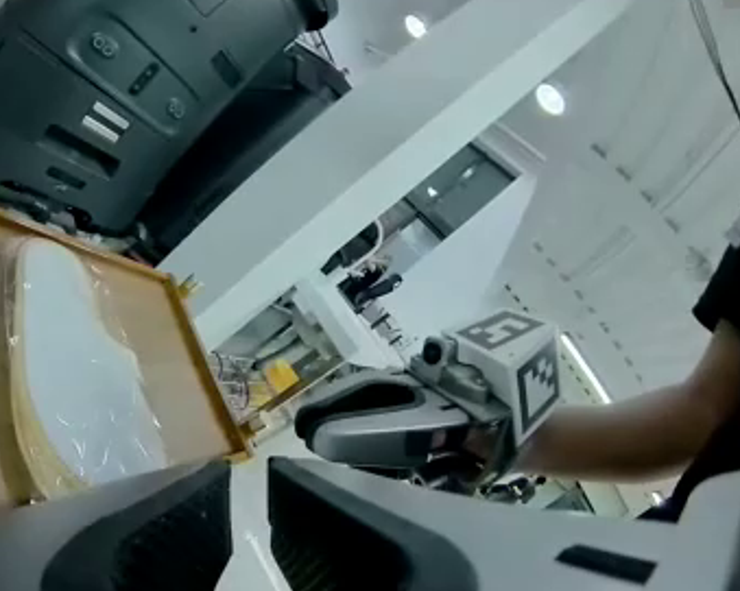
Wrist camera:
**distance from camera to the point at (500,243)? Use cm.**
About 496.4 cm

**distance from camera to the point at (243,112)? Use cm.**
About 98.9 cm

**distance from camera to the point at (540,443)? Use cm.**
About 27.8 cm

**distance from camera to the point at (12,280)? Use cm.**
About 17.5 cm

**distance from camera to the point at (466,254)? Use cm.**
About 499.5 cm

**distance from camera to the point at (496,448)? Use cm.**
About 22.0 cm

